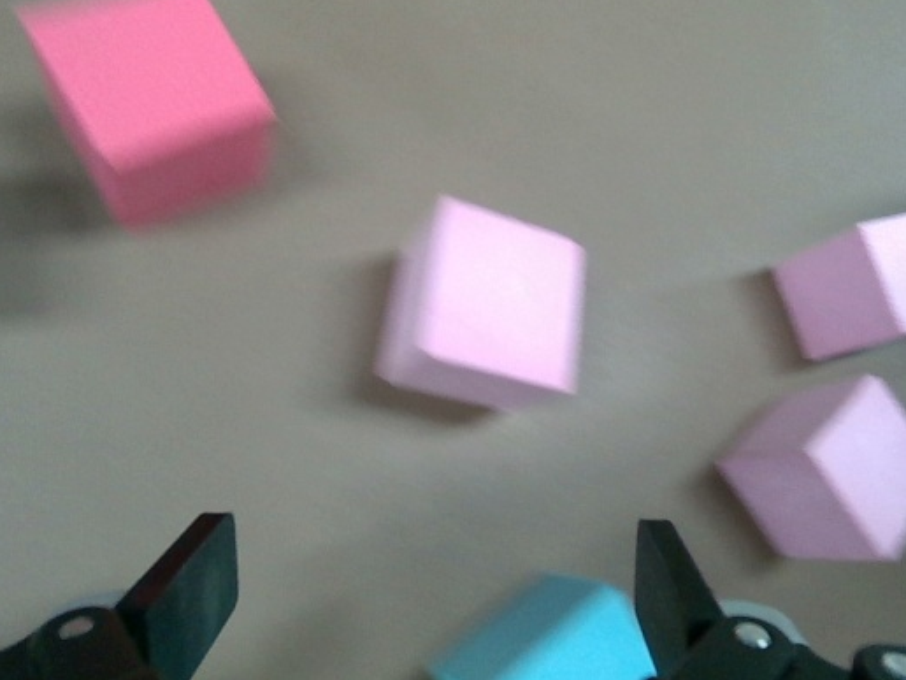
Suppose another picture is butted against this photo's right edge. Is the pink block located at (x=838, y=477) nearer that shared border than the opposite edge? yes
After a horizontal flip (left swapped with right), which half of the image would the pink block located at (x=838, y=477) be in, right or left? left
